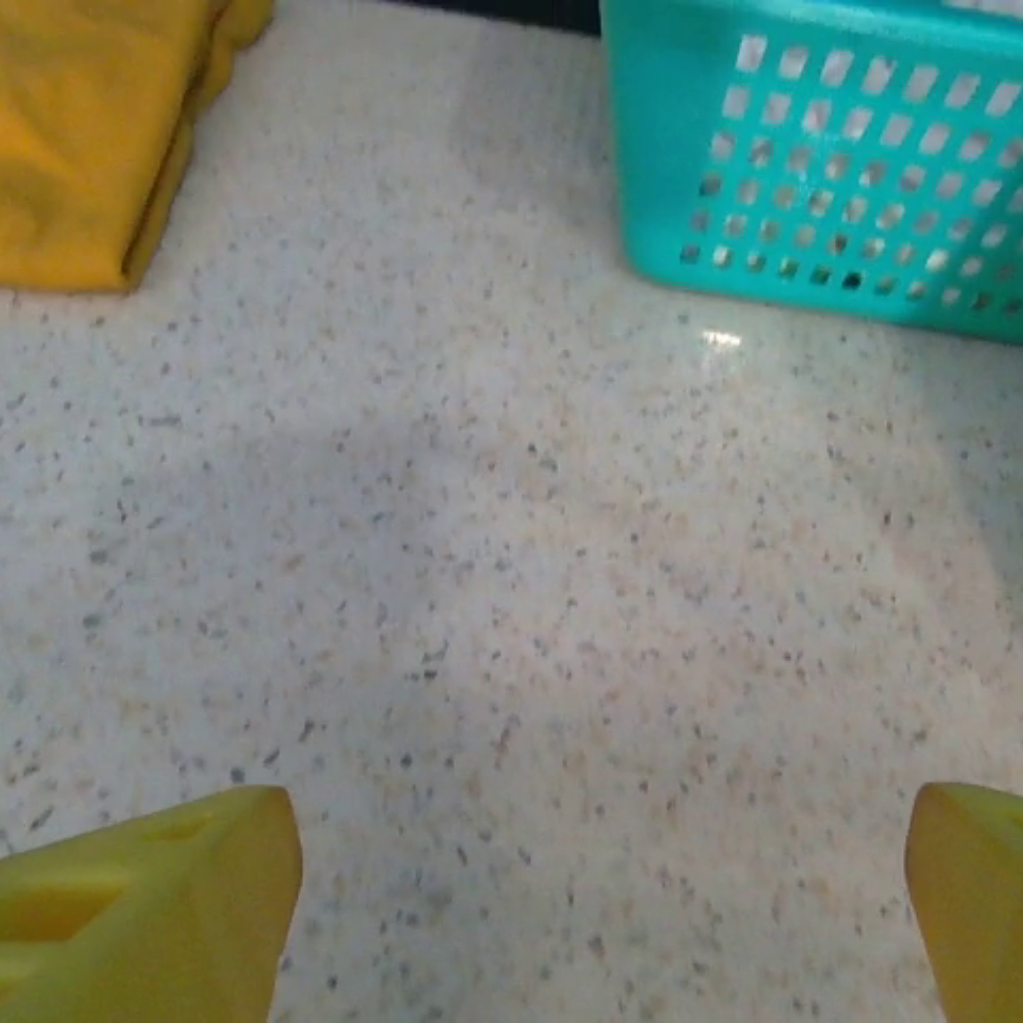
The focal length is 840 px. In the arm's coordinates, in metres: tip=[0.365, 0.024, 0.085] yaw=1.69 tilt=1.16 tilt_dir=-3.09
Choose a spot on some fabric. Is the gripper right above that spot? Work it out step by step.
Fabric: pixel (47, 107)
Going straight down, the gripper lands at: (541, 974)
Error right in the image ≈ -0.170 m
Error up in the image ≈ 0.241 m
Image right, in the arm's axes = (cos(yaw), sin(yaw)) = (cos(1.69), sin(1.69)) = (-0.119, 0.993)
Image up, in the arm's axes = (-sin(yaw), cos(yaw)) = (-0.993, -0.119)
Move = error right · image right + error up · image up = -0.170 · (-0.119, 0.993) + 0.241 · (-0.993, -0.119) = (-0.219, -0.197) m
New position = tip + move = (0.365, 0.024) + (-0.219, -0.197) = (0.146, -0.173) m
Length of the move = √((-0.219)² + (-0.197)²) = 0.295 m
Lined up (within 0.02 m)? 0.295 ≥ 0.02, so no
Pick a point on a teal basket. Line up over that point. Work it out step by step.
Teal basket: pixel (900, 160)
Going straight down, the gripper lands at: (541, 974)
Error right in the image ≈ 0.083 m
Error up in the image ≈ 0.182 m
Image right, in the arm's axes = (cos(yaw), sin(yaw)) = (cos(1.69), sin(1.69)) = (-0.119, 0.993)
Image up, in the arm's axes = (-sin(yaw), cos(yaw)) = (-0.993, -0.119)
Move = error right · image right + error up · image up = 0.083 · (-0.119, 0.993) + 0.182 · (-0.993, -0.119) = (-0.191, 0.061) m
New position = tip + move = (0.365, 0.024) + (-0.191, 0.061) = (0.174, 0.085) m
Length of the move = √((-0.191)² + 0.061²) = 0.201 m
Lined up before moving (within 0.02 m)? 0.201 ≥ 0.02, so no
